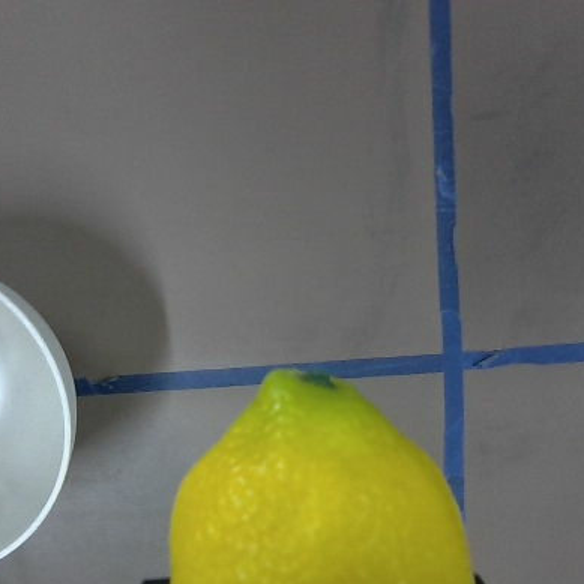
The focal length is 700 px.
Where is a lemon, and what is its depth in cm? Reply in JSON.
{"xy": [322, 577], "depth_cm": 11.7}
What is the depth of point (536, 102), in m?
0.331
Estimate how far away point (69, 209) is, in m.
0.351
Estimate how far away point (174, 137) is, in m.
0.342
